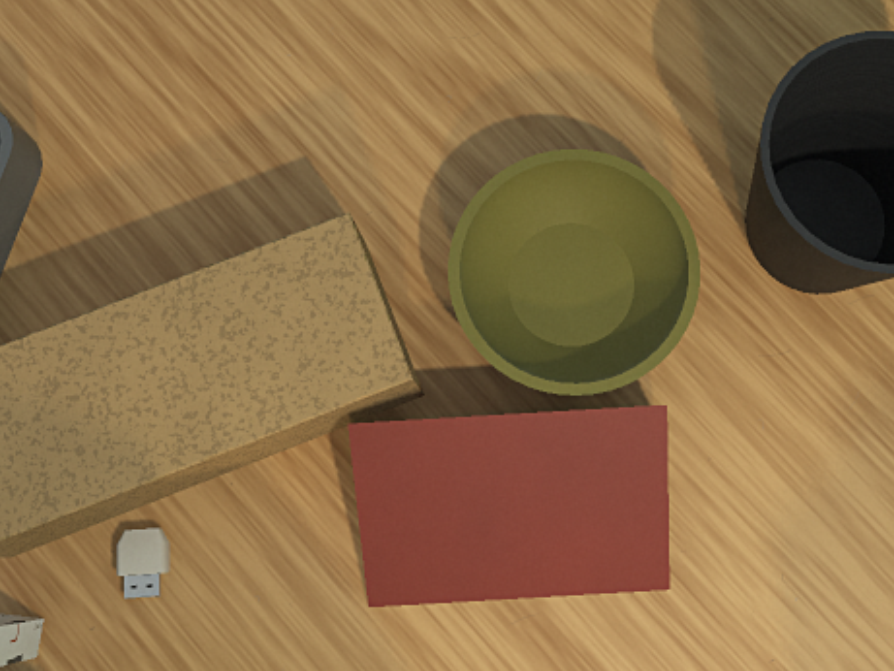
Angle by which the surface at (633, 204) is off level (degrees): 56
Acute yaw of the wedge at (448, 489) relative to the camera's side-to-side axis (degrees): 3
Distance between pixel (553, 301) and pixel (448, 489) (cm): 9
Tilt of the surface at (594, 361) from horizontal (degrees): 50
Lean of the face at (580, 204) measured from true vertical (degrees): 43
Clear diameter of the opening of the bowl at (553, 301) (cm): 9
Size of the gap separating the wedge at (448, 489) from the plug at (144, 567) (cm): 8
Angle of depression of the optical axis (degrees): 80
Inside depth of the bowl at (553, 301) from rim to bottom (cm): 3
